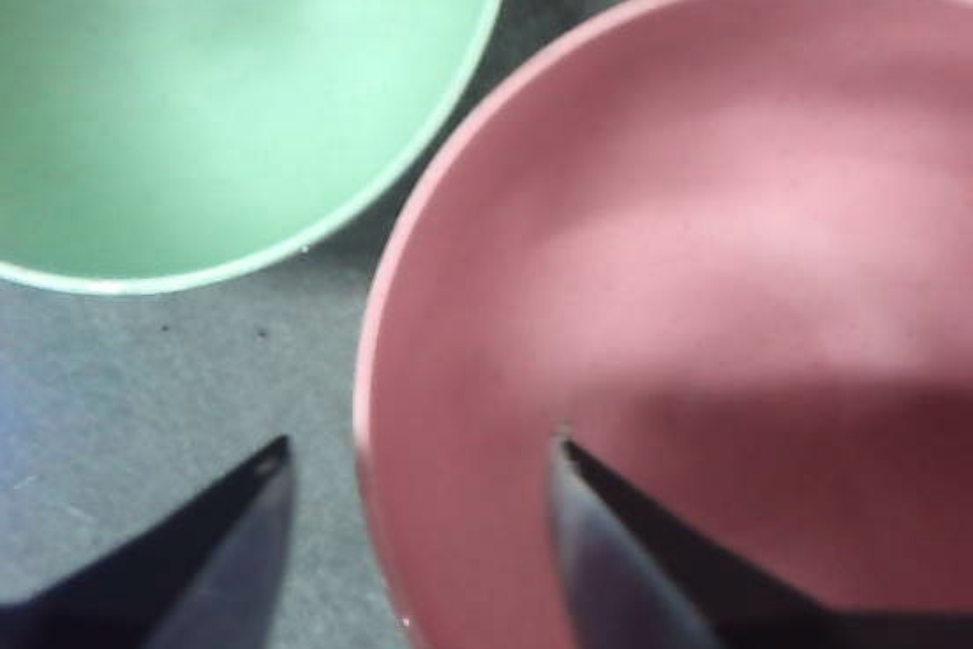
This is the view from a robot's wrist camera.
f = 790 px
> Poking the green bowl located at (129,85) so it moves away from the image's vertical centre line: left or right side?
Right.
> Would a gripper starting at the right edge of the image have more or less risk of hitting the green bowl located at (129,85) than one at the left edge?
Less.
